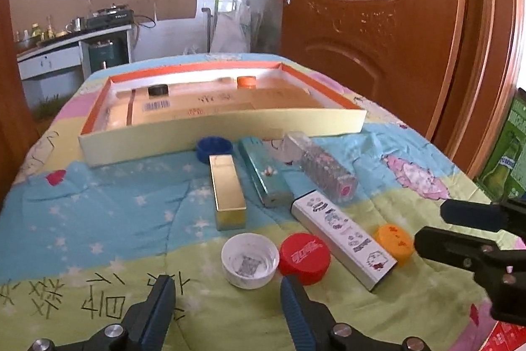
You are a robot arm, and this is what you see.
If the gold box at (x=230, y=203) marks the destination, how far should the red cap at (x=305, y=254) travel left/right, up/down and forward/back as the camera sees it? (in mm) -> Left by 41mm, up by 29mm, forward by 22mm.
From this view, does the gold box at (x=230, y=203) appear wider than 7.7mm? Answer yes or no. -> Yes.
